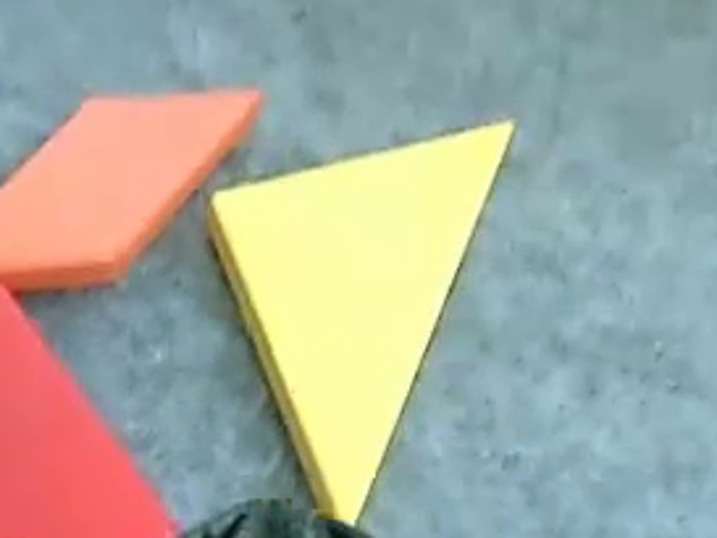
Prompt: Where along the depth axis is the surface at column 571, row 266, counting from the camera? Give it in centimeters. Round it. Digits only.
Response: 25

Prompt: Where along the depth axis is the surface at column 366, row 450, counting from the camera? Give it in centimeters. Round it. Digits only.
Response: 21

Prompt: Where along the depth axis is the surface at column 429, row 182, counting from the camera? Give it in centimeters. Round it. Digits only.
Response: 24

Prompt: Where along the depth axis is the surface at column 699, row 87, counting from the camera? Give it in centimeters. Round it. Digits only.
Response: 28

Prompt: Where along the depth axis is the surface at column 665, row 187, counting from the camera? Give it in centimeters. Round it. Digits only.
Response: 27

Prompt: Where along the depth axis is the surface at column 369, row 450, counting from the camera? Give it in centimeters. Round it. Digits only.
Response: 21

